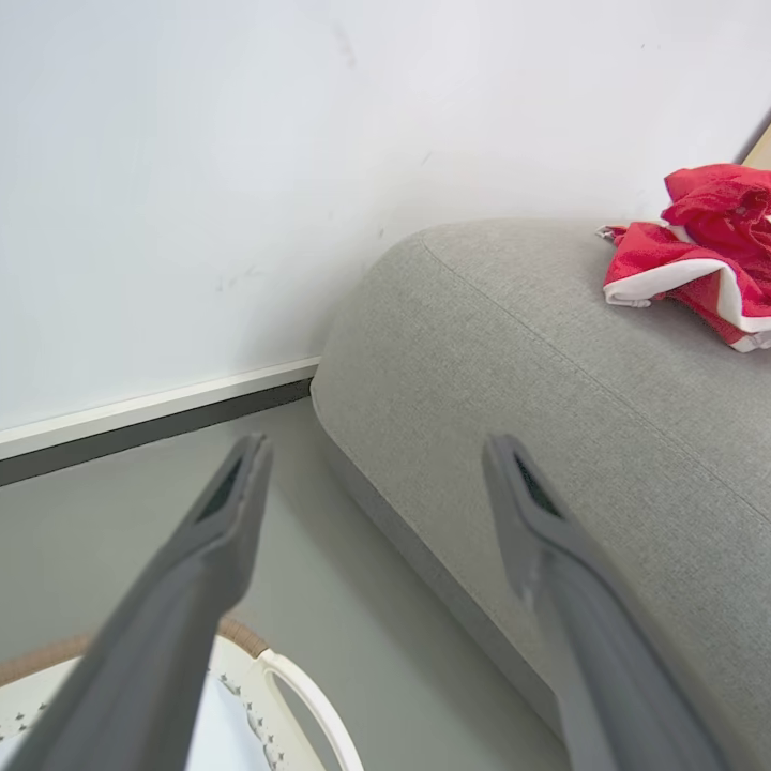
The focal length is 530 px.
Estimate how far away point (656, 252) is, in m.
0.42
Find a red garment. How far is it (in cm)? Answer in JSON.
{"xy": [722, 263], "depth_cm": 37.8}
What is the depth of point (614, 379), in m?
0.39
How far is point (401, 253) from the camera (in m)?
0.49
